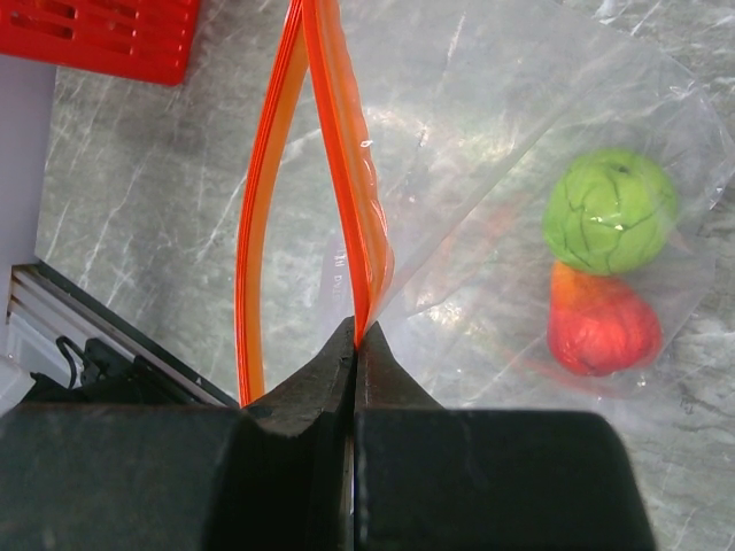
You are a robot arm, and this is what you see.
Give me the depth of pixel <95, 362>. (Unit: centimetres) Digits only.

55.0

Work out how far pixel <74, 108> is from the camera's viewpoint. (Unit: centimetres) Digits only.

54.7

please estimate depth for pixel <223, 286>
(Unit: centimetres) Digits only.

45.5

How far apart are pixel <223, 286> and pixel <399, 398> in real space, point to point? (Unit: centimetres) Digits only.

40.4

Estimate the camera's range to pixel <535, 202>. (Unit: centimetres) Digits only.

31.0

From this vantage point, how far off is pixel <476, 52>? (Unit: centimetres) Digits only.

31.9

